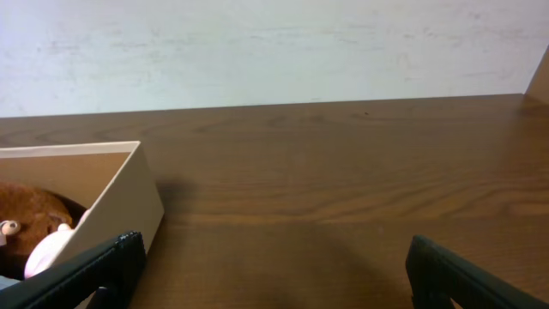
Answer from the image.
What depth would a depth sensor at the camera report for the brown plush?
26.4 cm.
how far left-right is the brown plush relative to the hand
Left by 23.2 cm.
